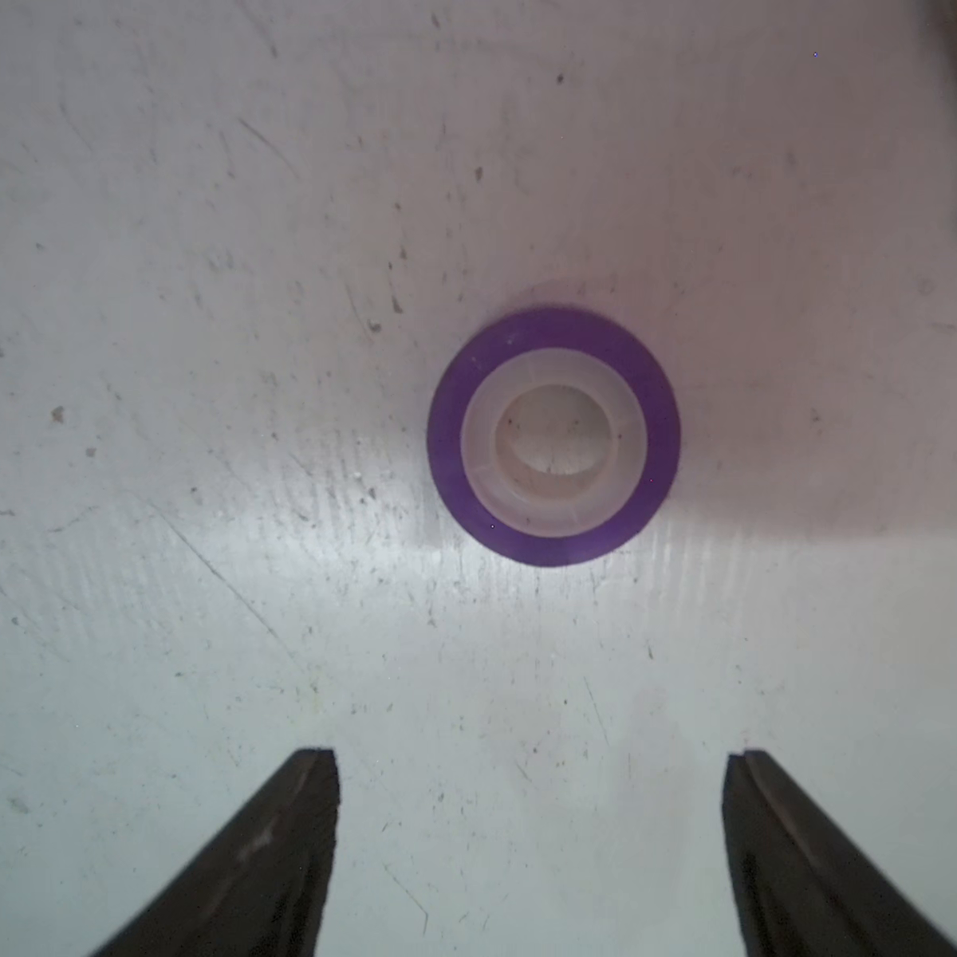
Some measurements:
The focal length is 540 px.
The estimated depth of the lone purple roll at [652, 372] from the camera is 112 mm.
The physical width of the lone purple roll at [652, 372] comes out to 55 mm.
